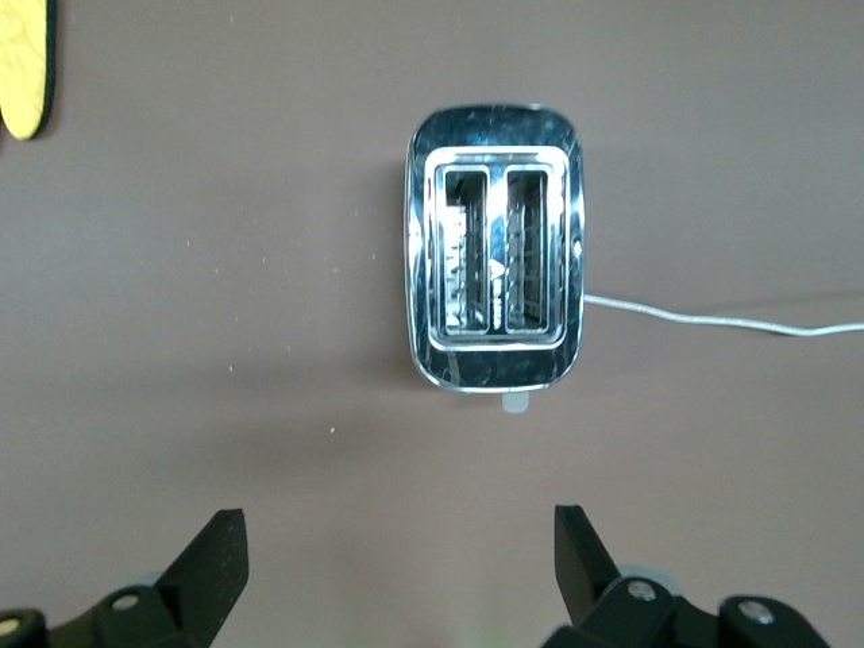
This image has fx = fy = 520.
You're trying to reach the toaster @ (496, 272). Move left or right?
right
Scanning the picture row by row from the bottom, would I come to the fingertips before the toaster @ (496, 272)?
yes
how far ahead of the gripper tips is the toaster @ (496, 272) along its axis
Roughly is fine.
approximately 29 centimetres
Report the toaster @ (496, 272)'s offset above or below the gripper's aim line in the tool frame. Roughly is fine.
up: 7 centimetres
